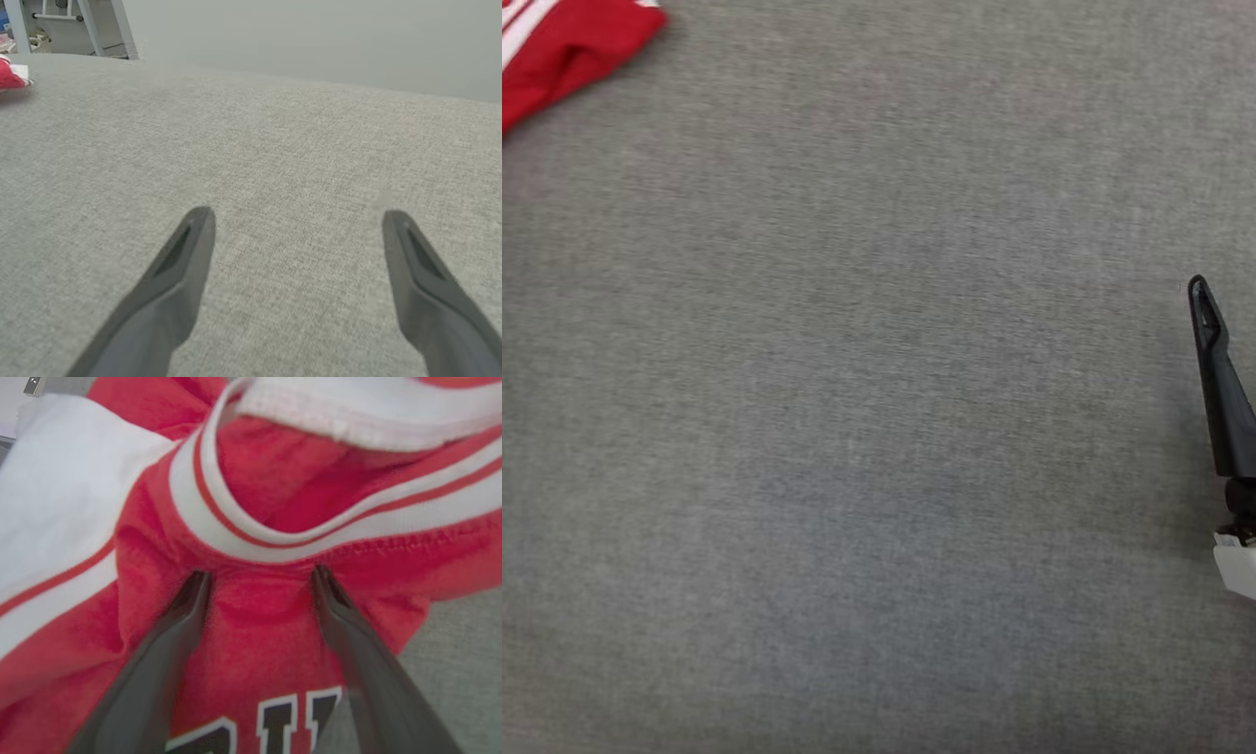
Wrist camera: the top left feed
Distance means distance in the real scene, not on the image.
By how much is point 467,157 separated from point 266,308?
0.416ft

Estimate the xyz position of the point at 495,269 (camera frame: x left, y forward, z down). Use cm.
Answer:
(-8.3, 13.5, 2.8)

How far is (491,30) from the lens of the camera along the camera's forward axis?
0.421 meters

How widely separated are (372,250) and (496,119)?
138 millimetres

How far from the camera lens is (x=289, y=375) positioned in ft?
0.386

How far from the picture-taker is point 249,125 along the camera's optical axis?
24.7 cm

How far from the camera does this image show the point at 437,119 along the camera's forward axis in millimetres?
236

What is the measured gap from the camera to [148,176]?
8.33 inches

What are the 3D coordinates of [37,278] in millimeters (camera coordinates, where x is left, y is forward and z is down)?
(80, 164, 34)

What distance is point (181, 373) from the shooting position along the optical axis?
0.406ft

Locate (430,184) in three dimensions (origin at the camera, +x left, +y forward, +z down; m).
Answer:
(-0.079, 0.177, -0.002)

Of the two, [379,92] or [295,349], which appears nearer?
[295,349]

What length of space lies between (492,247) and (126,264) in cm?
13.5

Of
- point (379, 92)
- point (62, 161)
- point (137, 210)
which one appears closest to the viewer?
point (137, 210)

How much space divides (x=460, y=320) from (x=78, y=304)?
0.416ft

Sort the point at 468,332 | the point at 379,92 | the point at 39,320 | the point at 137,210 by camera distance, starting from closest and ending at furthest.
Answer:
the point at 468,332 < the point at 39,320 < the point at 137,210 < the point at 379,92

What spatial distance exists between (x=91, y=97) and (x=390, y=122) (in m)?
0.215

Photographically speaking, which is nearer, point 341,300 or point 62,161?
point 341,300

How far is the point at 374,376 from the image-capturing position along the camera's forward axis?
11.3cm

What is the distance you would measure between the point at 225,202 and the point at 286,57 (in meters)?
0.443

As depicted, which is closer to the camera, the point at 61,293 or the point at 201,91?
the point at 61,293

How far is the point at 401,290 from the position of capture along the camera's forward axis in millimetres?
86

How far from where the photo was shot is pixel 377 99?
0.273 m
